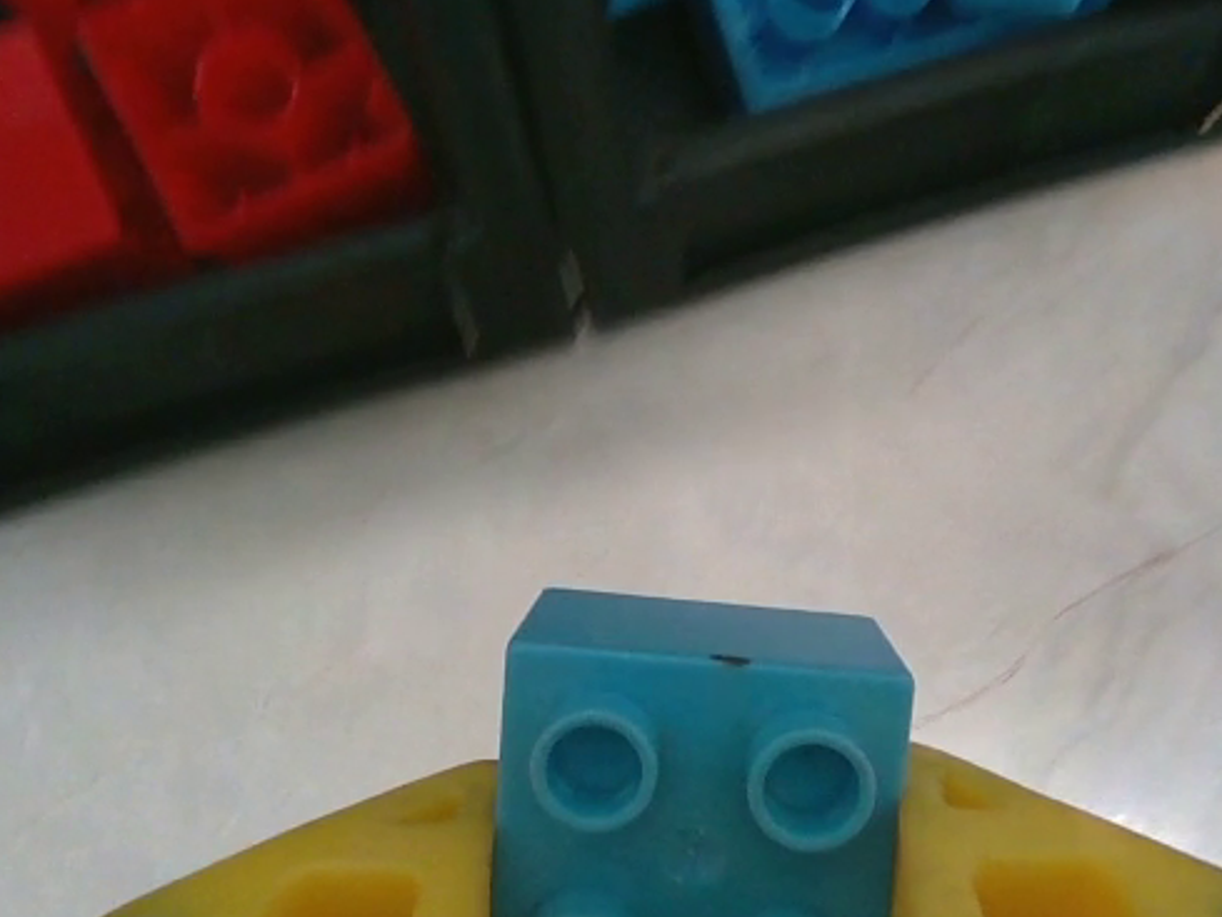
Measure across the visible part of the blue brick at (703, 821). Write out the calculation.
Physical size ≈ 3.0 cm
Edges: (498, 803), (897, 839)
Size in the image = √((897 - 498)² + (839 - 803)²) = 401 px
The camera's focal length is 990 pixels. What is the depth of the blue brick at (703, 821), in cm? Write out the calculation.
Depth = focal length × physical size / size in the image = 990 × 3.0 / 401 = 7.4 cm
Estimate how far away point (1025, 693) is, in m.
0.183
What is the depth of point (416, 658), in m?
0.171
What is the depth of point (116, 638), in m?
0.166
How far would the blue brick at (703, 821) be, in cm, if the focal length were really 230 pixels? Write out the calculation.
Depth = focal length × physical size / size in the image = 230 × 3.0 / 401 = 1.7 cm
